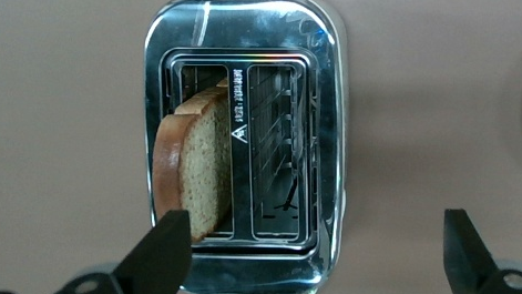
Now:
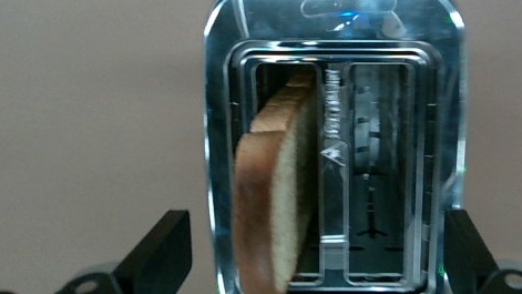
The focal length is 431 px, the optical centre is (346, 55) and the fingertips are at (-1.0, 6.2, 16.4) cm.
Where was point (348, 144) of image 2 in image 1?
[249, 126]
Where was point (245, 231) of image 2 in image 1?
[161, 184]
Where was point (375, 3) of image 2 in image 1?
[266, 21]
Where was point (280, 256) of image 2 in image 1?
[194, 209]
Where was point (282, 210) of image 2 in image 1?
[196, 173]
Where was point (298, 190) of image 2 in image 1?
[218, 165]
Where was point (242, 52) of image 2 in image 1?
[172, 57]
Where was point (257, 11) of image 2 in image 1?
[182, 26]
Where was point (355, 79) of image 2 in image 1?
[257, 77]
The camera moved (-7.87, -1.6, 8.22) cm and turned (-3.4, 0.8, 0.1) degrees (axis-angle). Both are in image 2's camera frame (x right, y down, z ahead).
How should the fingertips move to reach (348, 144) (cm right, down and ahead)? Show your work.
In image 1: (249, 126)
Lens distortion: small
Without the rotation = (249, 126) rotated by (3.4, -0.8, -0.1) degrees = (244, 100)
Disparity in x = 244 - 348 = -104 px
Pixels from centre = 244 - 346 = -102 px
Depth = (focal length * move right - pixels from centre * move ahead) / disparity = (431 * (-7.87) - (-102) * 8.22) / (-104) = (-3391.97 - (-838.44)) / (-104) = -2553.53 / (-104) = 24.6 cm
Right of the camera = (x - centre x) * depth / focal length = (348 - 346) * 24.6 / 431 = 0.1 cm
Down from the camera = (y - centre y) * depth / focal length = (144 - 55) * 24.6 / 431 = 5.1 cm
Offset = (right, down, depth) - fingertips = (0.1, 5.1, 24.6) - (-1.0, 6.2, 16.4) = (1.1, -1.1, 8.2) cm
Would closing now pinch that exact spot? no
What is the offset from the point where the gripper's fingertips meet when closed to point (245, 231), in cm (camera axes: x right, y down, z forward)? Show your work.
In image 1: (161, 184)
Lens distortion: small
Without the rotation = (161, 184) rotated by (3.4, -0.8, -0.1) degrees = (157, 158)
Disparity in x = 157 - 245 = -88 px
Pixels from centre = 157 - 346 = -189 px
Depth = (focal length * move right - pixels from centre * move ahead) / disparity = (431 * (-7.87) - (-189) * 8.22) / (-88) = (-3391.97 - (-1553.58)) / (-88) = -1838.39 / (-88) = 20.9 cm
Right of the camera = (x - centre x) * depth / focal length = (245 - 346) * 20.9 / 431 = -4.9 cm
Down from the camera = (y - centre y) * depth / focal length = (231 - 55) * 20.9 / 431 = 8.5 cm
Offset = (right, down, depth) - fingertips = (-4.9, 8.5, 20.9) - (-1.0, 6.2, 16.4) = (-3.9, 2.3, 4.5) cm
Would closing now pinch that exact spot? no
